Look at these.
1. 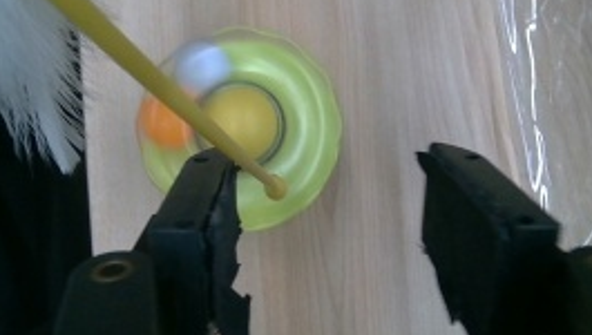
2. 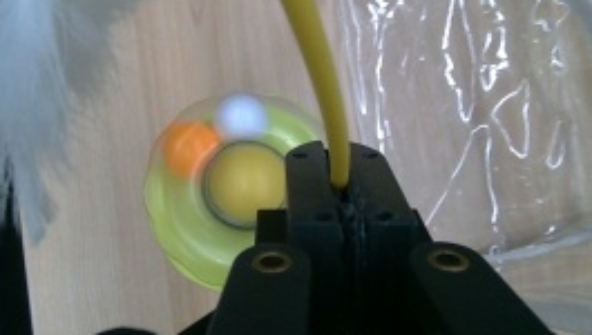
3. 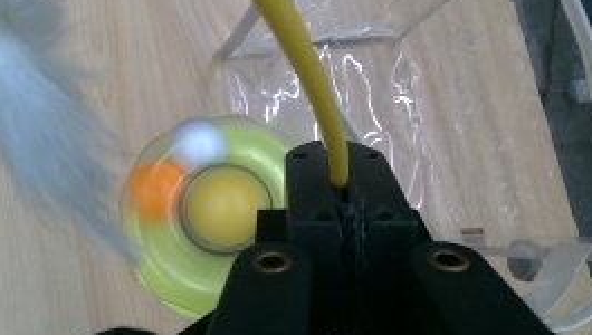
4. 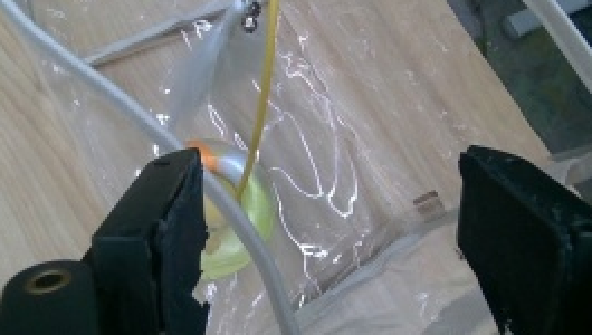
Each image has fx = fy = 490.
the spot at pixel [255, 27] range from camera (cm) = 40.0
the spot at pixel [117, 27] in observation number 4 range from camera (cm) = 37.0
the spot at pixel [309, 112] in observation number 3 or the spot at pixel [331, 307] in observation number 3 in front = spot at pixel [331, 307] in observation number 3
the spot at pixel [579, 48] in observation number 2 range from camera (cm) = 41.6
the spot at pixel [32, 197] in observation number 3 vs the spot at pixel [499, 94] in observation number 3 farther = spot at pixel [499, 94] in observation number 3
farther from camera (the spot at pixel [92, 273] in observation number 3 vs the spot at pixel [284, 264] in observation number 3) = spot at pixel [92, 273] in observation number 3
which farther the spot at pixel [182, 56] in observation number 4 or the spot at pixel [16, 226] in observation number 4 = spot at pixel [182, 56] in observation number 4
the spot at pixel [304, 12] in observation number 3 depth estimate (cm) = 48.1
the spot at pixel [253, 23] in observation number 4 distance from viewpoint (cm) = 40.0
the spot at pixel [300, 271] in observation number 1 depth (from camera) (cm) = 25.5
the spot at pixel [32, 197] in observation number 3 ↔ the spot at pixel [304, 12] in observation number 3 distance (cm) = 29.8
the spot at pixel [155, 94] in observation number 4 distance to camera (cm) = 36.3
